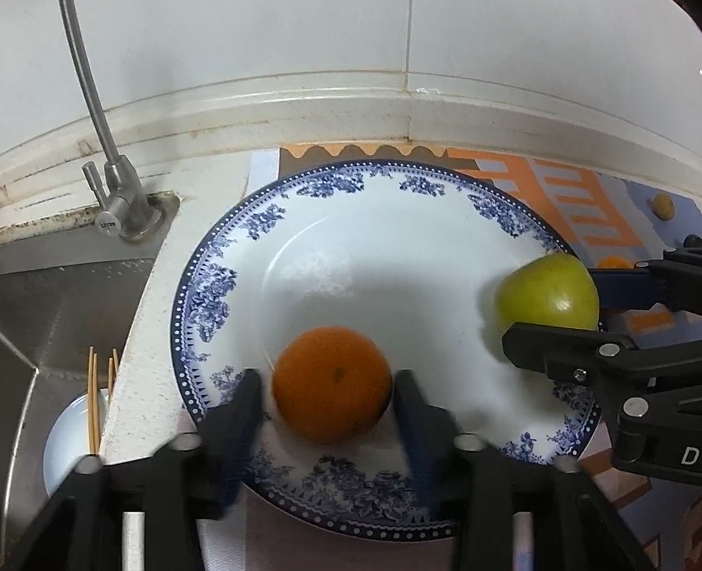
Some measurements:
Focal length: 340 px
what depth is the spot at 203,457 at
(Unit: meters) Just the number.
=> 0.067
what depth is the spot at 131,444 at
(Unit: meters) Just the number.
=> 0.113
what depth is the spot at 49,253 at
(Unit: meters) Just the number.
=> 0.211
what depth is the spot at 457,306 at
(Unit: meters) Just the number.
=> 0.161
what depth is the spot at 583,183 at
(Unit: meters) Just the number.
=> 0.256
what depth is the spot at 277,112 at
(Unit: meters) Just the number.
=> 0.251
